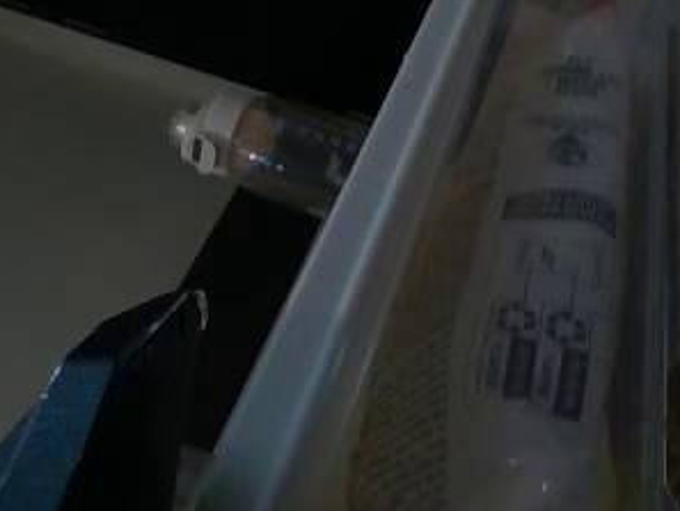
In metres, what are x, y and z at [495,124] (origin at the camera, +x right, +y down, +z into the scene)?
(0.032, -0.027, 0.186)

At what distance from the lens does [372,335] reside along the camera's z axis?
13.1cm

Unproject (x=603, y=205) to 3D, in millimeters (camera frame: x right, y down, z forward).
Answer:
(47, -9, 162)

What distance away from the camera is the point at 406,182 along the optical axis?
0.494ft

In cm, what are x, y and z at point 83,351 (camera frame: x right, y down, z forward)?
(-2.4, 0.9, 8.9)

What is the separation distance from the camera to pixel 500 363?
13.9 cm

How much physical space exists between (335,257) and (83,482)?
67mm

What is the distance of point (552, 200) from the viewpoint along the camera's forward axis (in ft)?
0.533

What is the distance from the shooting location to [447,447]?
0.132m

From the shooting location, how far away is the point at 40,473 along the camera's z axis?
0.249 feet

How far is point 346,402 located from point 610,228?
6.2 cm

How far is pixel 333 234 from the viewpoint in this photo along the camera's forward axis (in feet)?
0.469

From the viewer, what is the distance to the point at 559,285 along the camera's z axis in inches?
5.80

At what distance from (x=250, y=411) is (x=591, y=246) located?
0.066 metres

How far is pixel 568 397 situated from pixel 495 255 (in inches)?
1.19

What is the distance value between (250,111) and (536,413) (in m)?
0.592

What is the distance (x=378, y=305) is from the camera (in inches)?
5.26
